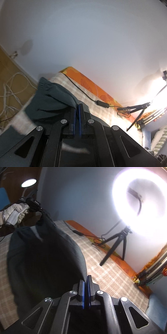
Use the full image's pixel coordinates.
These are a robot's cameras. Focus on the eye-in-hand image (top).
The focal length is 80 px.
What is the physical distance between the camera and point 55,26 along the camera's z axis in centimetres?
29.4

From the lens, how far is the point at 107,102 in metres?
0.390

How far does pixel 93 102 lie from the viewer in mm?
323

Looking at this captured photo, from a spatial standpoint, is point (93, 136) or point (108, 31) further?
point (108, 31)

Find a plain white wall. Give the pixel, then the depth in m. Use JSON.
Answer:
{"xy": [85, 45], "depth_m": 0.323}

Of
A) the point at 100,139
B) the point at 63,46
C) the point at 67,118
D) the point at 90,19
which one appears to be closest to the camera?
the point at 100,139

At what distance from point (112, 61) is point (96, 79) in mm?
127

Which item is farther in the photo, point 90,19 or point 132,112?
point 132,112

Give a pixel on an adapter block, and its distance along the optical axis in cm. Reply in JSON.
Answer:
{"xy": [102, 103], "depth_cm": 33.5}

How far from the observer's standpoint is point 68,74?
344 mm

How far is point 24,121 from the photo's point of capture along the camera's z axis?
0.136m

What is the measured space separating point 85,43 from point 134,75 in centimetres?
27.7

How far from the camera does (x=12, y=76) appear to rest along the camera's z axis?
44.0 centimetres

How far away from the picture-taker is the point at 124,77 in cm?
35.5

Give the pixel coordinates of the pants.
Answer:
(53, 101)

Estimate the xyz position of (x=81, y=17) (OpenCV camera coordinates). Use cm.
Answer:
(-0.2, -27.9, 25.0)

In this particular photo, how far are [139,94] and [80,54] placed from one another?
0.398m

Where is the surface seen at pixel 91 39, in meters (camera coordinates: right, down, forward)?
(0.035, -0.187, 0.302)

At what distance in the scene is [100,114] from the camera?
30.2 cm

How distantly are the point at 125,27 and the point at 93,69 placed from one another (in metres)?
0.253

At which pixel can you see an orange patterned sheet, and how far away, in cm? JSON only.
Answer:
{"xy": [91, 86], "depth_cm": 39.2}
